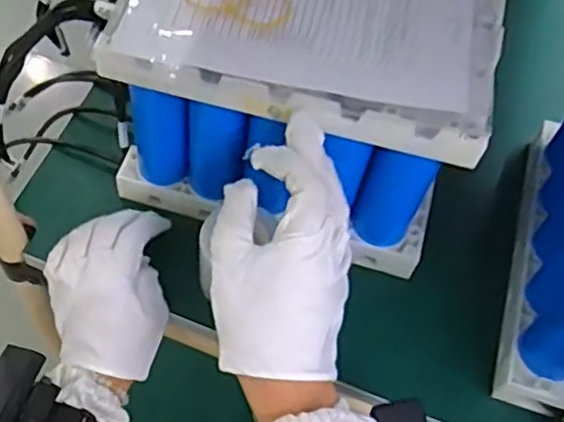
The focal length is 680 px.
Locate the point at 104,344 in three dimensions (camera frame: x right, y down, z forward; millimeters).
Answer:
(-127, 95, 471)

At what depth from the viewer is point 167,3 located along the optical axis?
1.399 feet

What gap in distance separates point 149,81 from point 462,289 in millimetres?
290

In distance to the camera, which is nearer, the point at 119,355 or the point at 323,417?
the point at 323,417

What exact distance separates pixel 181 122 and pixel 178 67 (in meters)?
0.07

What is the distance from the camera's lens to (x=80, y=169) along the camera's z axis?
542 millimetres

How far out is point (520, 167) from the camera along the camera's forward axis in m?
0.59

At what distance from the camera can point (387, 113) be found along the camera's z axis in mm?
401

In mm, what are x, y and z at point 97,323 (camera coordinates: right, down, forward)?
(-133, 81, 473)

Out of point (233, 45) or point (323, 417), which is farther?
point (233, 45)

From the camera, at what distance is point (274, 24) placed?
43.2 centimetres

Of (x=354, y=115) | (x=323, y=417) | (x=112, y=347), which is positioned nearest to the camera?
(x=323, y=417)

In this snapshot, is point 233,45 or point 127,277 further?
point 127,277

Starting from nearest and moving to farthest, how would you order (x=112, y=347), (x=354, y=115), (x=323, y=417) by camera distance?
(x=323, y=417) → (x=354, y=115) → (x=112, y=347)

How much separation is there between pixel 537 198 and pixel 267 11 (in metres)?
0.25

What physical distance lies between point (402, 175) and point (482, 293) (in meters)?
0.14

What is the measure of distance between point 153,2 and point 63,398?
0.27 m

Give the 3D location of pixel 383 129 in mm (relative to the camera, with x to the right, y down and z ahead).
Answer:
(55, -46, 408)

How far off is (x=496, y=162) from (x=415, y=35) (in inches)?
7.54

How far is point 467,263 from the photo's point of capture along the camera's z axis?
0.56 meters

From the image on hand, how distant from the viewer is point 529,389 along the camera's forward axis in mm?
471

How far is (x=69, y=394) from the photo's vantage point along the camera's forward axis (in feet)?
1.48

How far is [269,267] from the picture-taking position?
374 mm
